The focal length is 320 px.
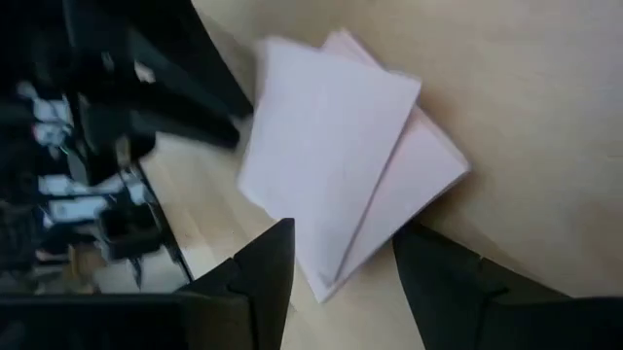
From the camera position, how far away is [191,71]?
0.423 ft

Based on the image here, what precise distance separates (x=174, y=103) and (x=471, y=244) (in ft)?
0.45

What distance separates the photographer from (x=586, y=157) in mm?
69

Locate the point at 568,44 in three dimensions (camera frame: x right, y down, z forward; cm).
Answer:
(5.7, -3.0, 7.0)

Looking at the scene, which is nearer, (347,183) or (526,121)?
(526,121)

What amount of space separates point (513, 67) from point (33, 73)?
191 mm

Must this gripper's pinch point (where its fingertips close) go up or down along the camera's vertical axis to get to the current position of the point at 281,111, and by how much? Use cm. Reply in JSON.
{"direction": "up", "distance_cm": 4.6}

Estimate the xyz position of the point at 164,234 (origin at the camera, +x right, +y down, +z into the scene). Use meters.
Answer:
(-0.113, 0.044, 0.237)

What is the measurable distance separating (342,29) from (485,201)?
75mm

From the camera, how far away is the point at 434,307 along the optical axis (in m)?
0.08

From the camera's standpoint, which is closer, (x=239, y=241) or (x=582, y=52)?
(x=582, y=52)

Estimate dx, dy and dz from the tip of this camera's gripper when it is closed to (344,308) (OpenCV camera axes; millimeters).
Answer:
(1, 32, 12)

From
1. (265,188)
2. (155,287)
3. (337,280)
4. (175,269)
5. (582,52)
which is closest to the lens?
(582,52)

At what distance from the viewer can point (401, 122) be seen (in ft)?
0.31

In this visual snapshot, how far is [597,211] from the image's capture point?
6.9cm

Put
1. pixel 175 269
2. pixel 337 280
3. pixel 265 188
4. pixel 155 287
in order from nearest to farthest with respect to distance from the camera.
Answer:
pixel 337 280 < pixel 265 188 < pixel 175 269 < pixel 155 287

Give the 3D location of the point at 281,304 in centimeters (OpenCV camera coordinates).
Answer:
(-0.8, 3.4, 8.4)

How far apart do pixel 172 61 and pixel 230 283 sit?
100 mm

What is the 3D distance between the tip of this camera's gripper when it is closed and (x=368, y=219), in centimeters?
1.0

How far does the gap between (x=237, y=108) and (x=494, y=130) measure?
10.1 cm

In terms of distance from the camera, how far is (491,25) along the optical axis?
0.08 metres

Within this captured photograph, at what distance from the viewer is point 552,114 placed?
7.3cm

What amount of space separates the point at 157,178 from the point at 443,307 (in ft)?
0.74

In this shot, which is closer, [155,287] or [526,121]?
[526,121]

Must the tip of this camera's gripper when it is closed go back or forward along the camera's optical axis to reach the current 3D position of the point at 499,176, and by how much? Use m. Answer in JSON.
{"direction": "back", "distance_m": 0.028}

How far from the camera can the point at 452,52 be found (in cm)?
8.7

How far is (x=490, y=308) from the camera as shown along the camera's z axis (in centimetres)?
5.6
